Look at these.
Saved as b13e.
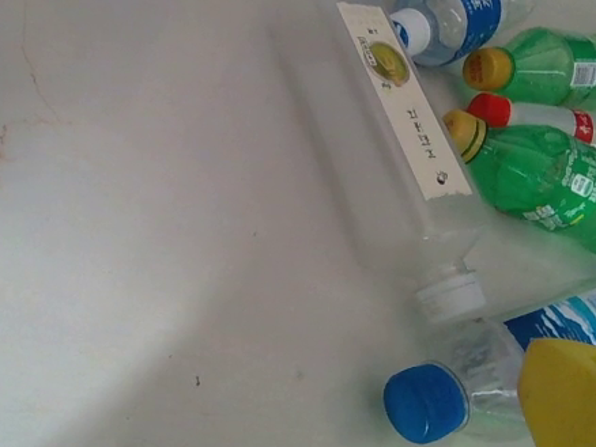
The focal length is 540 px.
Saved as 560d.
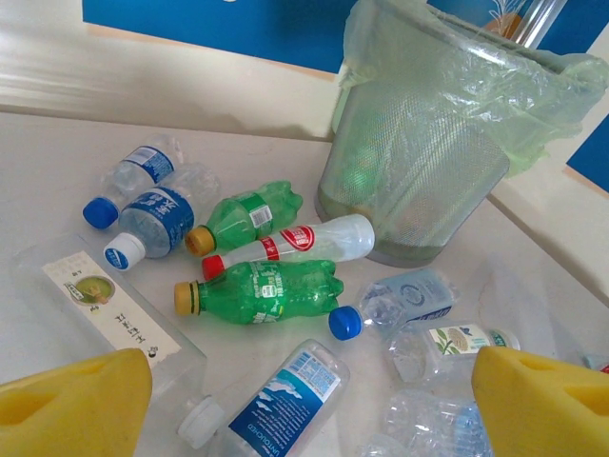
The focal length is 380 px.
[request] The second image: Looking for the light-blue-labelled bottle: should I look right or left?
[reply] Left
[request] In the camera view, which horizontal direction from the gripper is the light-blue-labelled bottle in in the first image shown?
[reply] Right
